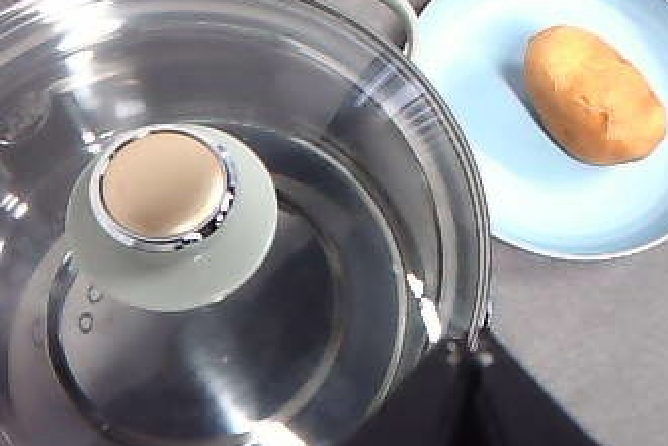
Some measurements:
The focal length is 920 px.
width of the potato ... 59 mm.
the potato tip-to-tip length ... 91 mm.
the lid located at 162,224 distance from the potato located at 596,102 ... 268 mm.
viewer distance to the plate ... 536 mm.
